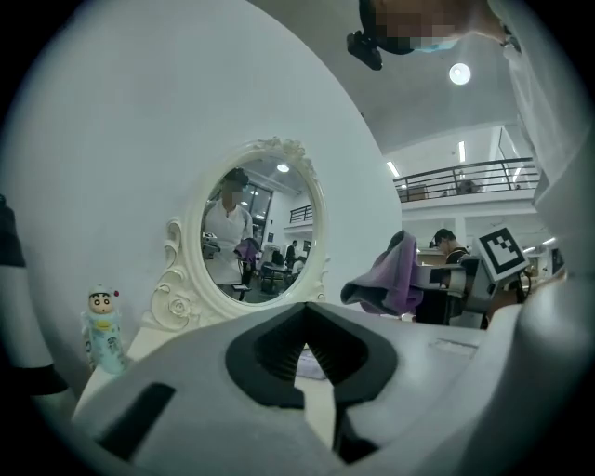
Q: what depth is the spot at x=387, y=325 at
Answer in mm. Number only.
A: 65
Q: what depth is the spot at x=409, y=220 at
Answer in mm. Number only.
A: 2906
Q: what depth is the spot at x=182, y=224 at
Answer in mm. Number only.
A: 315
Q: what depth is the spot at x=336, y=199 at
Answer in mm. Number only.
A: 694
Q: what depth is the spot at x=183, y=282 at
Answer in mm. Number only.
A: 314
Q: what depth is the spot at x=362, y=332 at
Answer in mm. Number only.
A: 63
Q: From where this photo was taken, how far away is the spot at x=261, y=279, in mm? Number only.
A: 510
Q: How far do you reckon the spot at x=387, y=325 is from the spot at x=261, y=279, in mm? Number only.
A: 498
